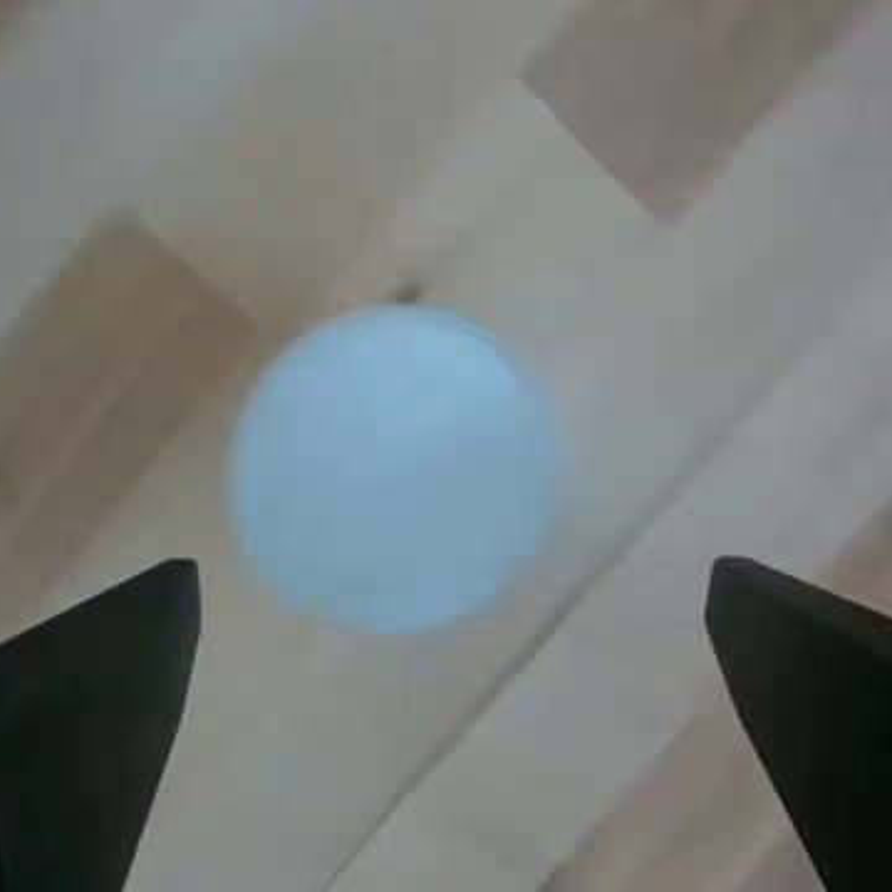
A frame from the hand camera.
What gripper opening do I need for the white cap?
A: 0.044 meters
B: 0.028 meters
C: 0.012 meters
D: 0.018 meters
A
Estimate the camera's range to the white cap.
A: 0.011 meters
B: 0.106 meters
C: 0.023 meters
D: 0.050 meters
B
